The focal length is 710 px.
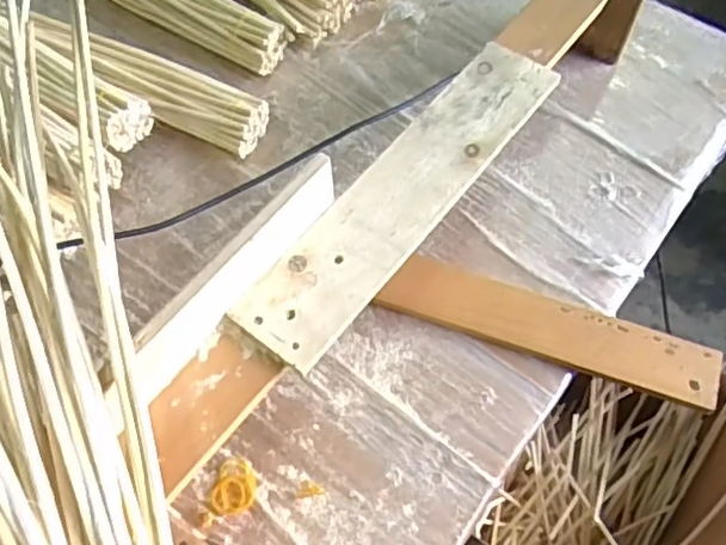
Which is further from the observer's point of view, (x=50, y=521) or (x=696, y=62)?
(x=696, y=62)

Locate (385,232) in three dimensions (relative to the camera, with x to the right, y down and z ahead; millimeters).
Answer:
(18, -32, 567)

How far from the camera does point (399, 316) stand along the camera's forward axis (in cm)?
68.3

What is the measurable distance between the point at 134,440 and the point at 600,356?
412mm

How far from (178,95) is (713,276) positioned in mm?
1210

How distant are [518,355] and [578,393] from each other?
0.47 m

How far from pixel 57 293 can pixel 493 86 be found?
0.41 meters

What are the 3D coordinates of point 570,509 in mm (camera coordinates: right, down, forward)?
(308, 353, 1053)

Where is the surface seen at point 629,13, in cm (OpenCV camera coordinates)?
(28.6, -27.7, 75.8)

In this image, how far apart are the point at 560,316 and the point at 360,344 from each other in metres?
0.19

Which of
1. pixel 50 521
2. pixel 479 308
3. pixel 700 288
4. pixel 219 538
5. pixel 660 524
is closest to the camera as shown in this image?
pixel 50 521

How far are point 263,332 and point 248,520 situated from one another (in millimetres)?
178

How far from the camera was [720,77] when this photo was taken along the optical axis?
80.6cm

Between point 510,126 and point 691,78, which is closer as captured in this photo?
point 510,126

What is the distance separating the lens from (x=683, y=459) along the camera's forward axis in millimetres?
1072

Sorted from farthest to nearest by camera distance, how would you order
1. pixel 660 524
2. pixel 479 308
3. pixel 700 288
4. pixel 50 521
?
pixel 700 288 → pixel 660 524 → pixel 479 308 → pixel 50 521

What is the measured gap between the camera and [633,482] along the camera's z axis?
1.06 metres

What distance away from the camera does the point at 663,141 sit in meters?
0.77

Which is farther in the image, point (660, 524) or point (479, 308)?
point (660, 524)

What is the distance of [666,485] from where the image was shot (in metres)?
1.07

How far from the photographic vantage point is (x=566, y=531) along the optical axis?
1.07 m

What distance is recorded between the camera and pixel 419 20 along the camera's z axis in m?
0.86
